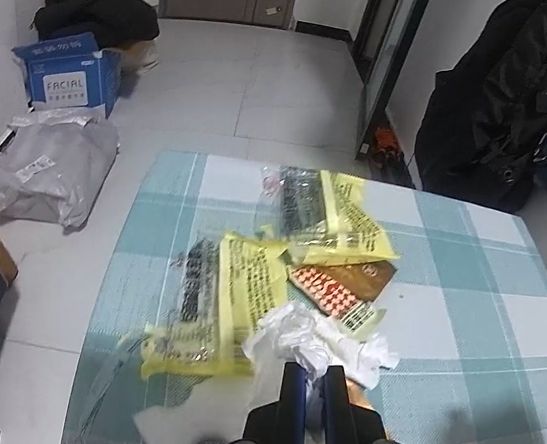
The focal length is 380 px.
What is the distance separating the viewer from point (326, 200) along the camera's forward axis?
1.089 feet

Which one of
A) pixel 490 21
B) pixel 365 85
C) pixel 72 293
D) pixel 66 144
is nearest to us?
pixel 490 21

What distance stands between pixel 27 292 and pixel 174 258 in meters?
0.632

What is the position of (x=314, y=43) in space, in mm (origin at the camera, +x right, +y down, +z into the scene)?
(222, -1092, 2114)

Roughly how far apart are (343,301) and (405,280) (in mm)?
73

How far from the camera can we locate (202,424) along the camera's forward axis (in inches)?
7.69

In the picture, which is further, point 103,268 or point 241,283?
point 103,268

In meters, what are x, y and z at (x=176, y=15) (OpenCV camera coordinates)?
(-0.657, -1.387, 2.203)

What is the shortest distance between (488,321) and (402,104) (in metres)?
1.049

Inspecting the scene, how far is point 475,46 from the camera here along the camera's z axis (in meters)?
0.591

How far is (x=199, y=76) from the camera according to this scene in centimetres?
152.9

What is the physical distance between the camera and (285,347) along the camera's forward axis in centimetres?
13.6

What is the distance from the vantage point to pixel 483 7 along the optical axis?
722 millimetres

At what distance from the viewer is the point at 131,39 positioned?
3.641 feet

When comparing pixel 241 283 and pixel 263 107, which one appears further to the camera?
pixel 263 107

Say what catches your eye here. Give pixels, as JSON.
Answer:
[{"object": "brown sachet", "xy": [362, 399]}]

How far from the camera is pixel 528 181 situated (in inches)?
19.97

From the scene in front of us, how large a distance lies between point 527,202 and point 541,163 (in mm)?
130
